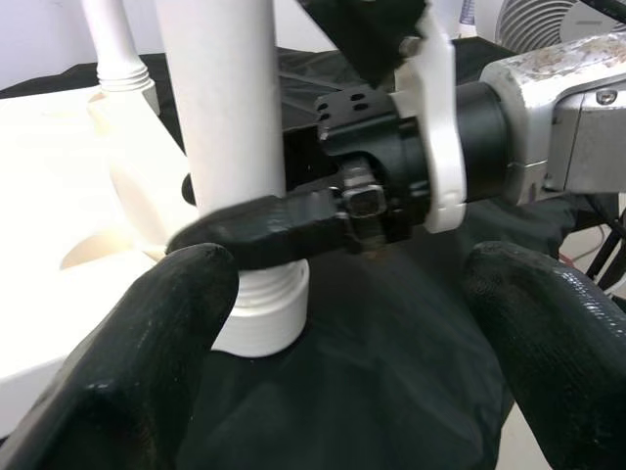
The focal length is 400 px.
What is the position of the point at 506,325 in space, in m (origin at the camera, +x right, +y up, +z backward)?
(0.039, -0.018, -0.081)

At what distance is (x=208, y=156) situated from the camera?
144 millimetres

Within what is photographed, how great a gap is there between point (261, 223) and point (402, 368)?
0.403 feet

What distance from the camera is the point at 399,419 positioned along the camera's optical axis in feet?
0.63

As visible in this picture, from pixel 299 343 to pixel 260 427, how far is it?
1.99 inches

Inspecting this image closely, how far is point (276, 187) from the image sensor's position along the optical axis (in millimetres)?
156

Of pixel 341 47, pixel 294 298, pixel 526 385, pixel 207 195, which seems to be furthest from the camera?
pixel 294 298

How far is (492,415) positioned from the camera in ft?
0.64

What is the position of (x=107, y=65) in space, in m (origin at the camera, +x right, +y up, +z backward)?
(-0.201, 0.163, -0.384)

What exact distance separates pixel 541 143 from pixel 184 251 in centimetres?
12.3

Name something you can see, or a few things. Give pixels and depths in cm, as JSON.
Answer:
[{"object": "threaded collar", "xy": [265, 313], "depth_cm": 19.5}]

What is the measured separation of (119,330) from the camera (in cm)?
6.2

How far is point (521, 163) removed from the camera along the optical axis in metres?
0.14

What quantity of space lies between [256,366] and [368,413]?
0.06m

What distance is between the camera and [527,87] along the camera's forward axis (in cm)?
13.0

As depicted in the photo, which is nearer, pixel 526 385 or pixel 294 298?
pixel 526 385

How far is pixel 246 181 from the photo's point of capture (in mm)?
148

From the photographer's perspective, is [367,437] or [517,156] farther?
[367,437]
